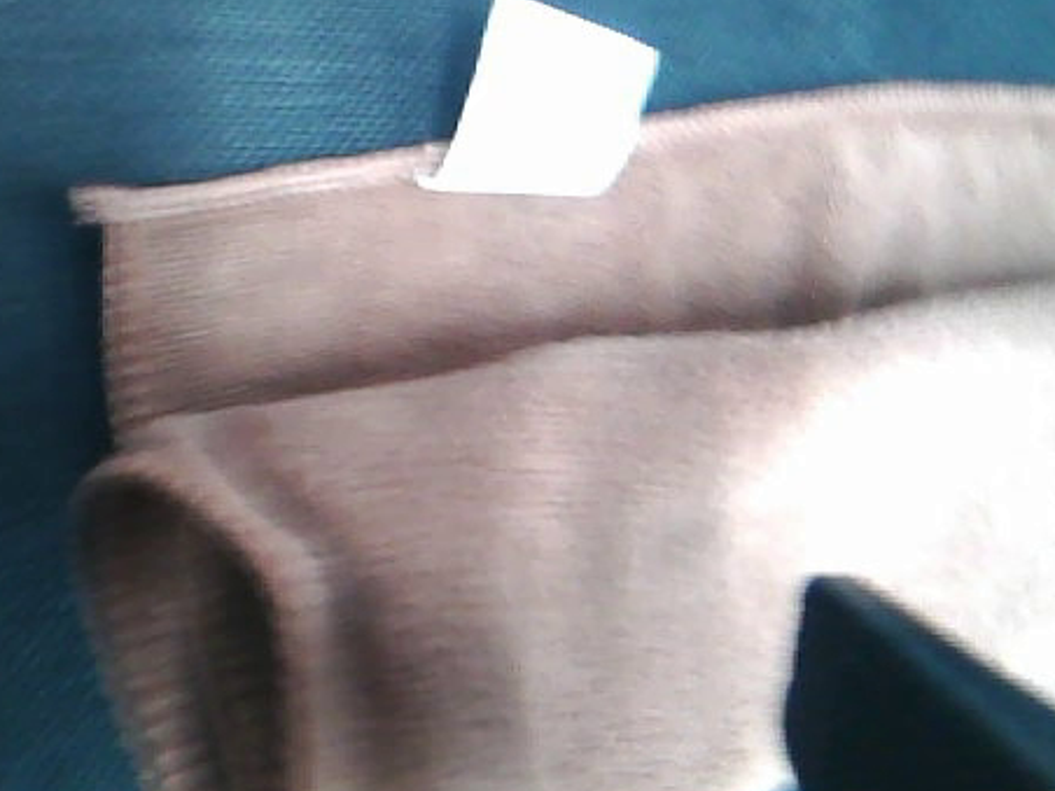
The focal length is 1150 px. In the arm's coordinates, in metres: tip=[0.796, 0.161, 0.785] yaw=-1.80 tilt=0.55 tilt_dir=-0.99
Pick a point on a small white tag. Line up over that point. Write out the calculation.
Small white tag: pixel (540, 96)
Spot straight below the gripper: (246, 584)
Gap right in the image ≈ 0.050 m
Gap up in the image ≈ 0.077 m
Image right, in the arm's axes = (cos(yaw), sin(yaw)) = (cos(-1.80), sin(-1.80)) = (-0.227, -0.974)
Image up, in the arm's axes = (-sin(yaw), cos(yaw)) = (0.974, -0.227)
Move = gap right * image right + gap up * image up = 0.050 * (-0.227, -0.974) + 0.077 * (0.974, -0.227) = (0.064, -0.066) m
Goal = tip + move = (0.796, 0.161) + (0.064, -0.066) = (0.860, 0.095) m
Distance to move = sqrt(0.064^2 + (-0.066)^2) = 0.092 m
Already lined up (within 0.02 m)? 0.092 >= 0.02, so no
